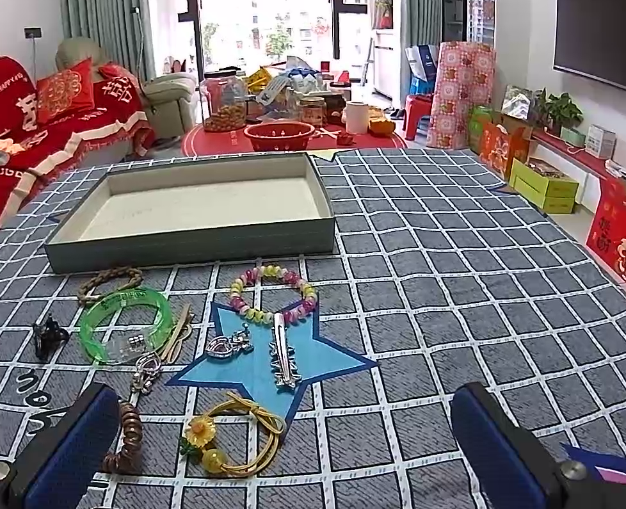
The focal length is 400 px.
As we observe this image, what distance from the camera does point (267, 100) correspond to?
137.9cm

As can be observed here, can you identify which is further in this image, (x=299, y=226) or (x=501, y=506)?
(x=299, y=226)

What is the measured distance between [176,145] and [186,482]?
2888 millimetres

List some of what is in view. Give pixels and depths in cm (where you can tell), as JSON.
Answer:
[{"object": "silver heart charm", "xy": [227, 347], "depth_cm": 26.3}, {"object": "silver hair clip", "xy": [283, 353], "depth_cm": 25.6}, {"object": "pastel beaded bracelet", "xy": [273, 294]}, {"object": "clear green bangle", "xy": [125, 324]}, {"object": "shallow grey-green tray", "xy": [192, 242], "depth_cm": 34.9}, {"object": "brown spiral hair tie", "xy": [128, 443]}]

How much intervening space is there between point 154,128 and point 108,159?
702mm

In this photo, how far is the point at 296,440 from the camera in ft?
0.670

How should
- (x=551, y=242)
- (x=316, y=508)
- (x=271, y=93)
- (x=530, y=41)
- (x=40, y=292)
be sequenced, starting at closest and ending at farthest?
(x=316, y=508)
(x=40, y=292)
(x=551, y=242)
(x=271, y=93)
(x=530, y=41)

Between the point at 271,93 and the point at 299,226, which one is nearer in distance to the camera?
the point at 299,226

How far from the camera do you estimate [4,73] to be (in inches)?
62.84

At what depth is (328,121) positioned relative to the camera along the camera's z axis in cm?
134.5

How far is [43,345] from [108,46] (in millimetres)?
3595

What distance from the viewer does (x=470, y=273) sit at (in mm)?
345

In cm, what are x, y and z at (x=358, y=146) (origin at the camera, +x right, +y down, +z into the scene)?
(13.2, -31.2, 110.5)

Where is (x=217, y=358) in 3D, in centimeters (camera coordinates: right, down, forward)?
(-6.4, 7.1, 25.7)

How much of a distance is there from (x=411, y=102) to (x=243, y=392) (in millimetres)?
2911

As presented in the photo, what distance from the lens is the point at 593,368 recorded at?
0.238m

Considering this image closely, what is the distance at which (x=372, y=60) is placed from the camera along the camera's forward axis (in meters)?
4.457

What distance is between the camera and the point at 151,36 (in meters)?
2.938
